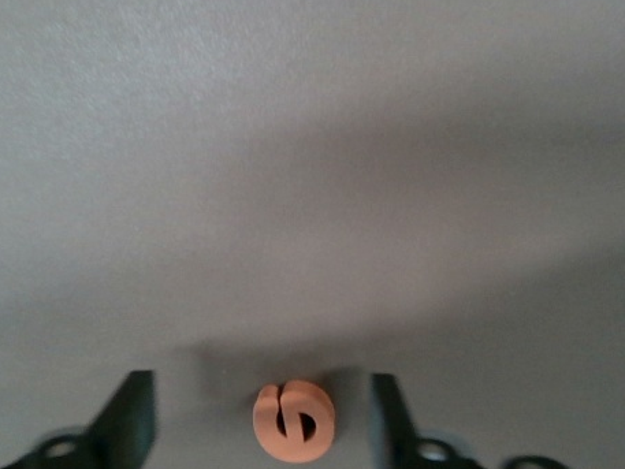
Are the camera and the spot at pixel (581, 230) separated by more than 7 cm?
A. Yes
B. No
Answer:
A
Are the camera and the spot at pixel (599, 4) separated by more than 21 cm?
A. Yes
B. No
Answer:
B
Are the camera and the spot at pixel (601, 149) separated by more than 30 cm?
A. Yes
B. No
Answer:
B
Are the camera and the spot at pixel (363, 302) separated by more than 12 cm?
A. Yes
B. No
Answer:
A
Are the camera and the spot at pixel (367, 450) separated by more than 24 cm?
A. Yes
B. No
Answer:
B
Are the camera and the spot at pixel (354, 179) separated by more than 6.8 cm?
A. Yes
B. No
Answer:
A
